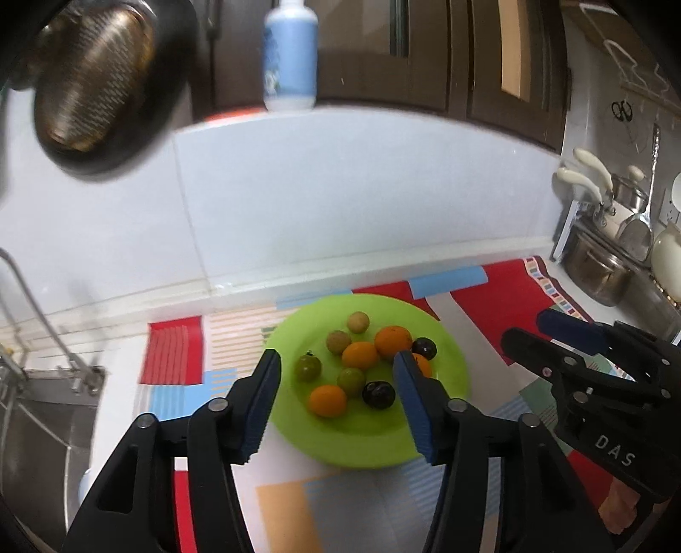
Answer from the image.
### depth of the spot at pixel (357, 509)
Report lengths in meters.
0.158 m.

### What is the Euclidean distance between the spot at pixel (360, 479) and the spot at pixel (412, 144)? Report lengths in meters.
0.357 m.

### I want to know how far the spot at pixel (452, 277) is from the camera. Report lengths in meters.
0.393 m.

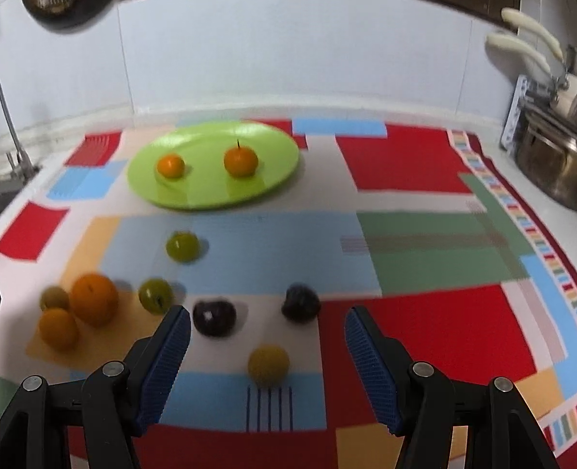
### depth of the spot at pixel (392, 292)
Report lengths in meters.
0.233 m.

### What is the Euclidean distance between the spot at pixel (89, 255) and the spot at pixel (392, 292)? Report lengths in meters.
0.285 m.

### I want to know how far the spot at pixel (432, 323) is from the camera. Report lengths in meters.
0.210 m.

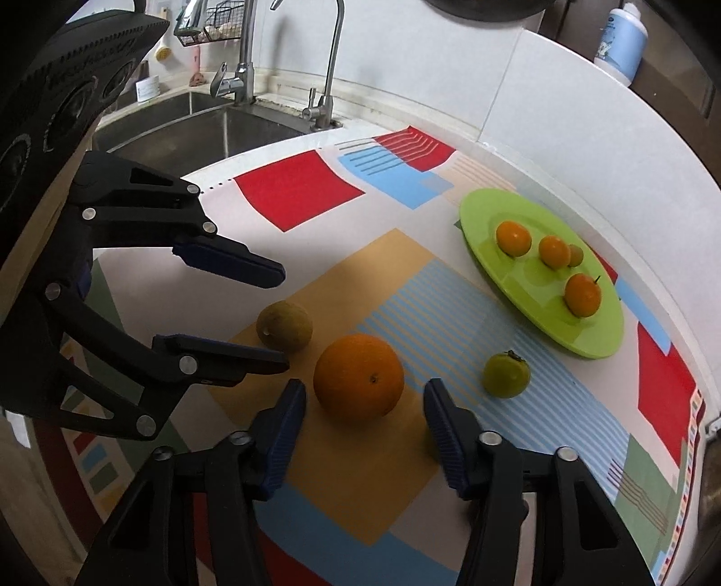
### depth of the spot at pixel (303, 353)
Report lengths in meters.
0.146 m.

### What is the Euclidean distance between the spot at pixel (303, 353) and the spot at pixel (370, 505)? Report lengths in meters.
0.086 m.

### I want to know how far the spot at pixel (231, 254) is from the camera. Report lengths in meters.
0.119 m.

